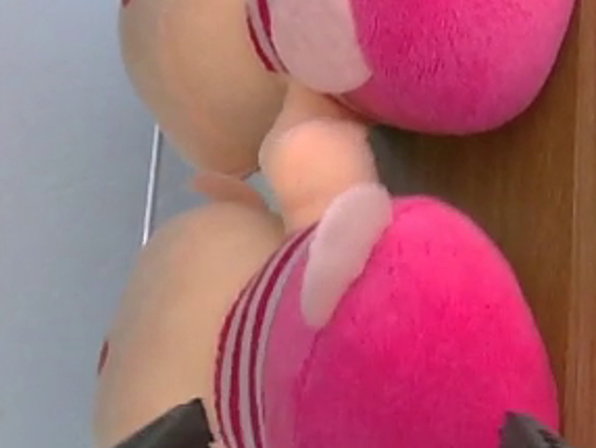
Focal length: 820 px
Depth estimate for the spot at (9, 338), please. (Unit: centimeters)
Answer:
73.1 centimeters
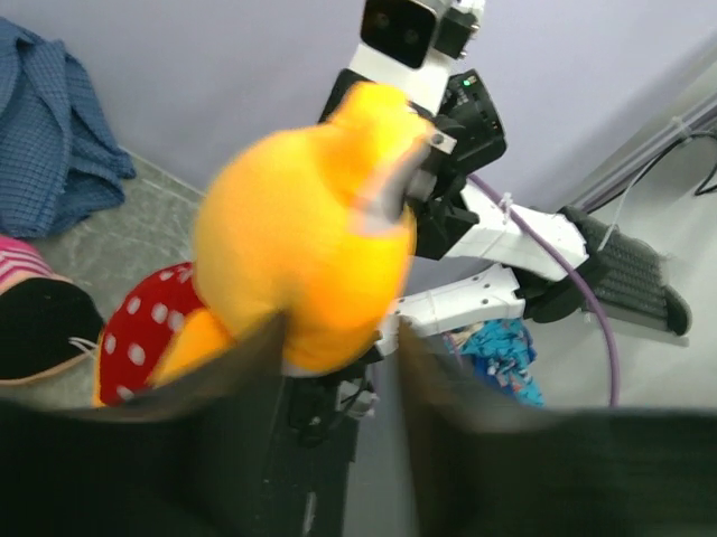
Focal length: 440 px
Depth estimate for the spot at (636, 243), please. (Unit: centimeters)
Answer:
81.4 centimeters
